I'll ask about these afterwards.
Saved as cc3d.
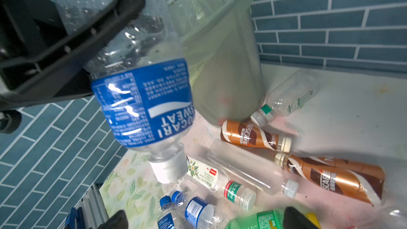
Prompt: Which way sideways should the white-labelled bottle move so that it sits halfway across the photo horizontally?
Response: left

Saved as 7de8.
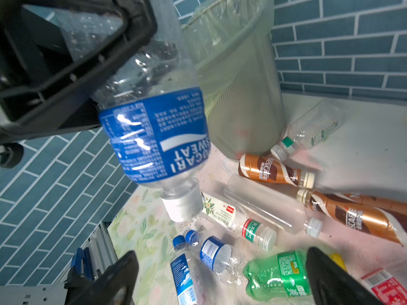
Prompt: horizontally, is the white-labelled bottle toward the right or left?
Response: right

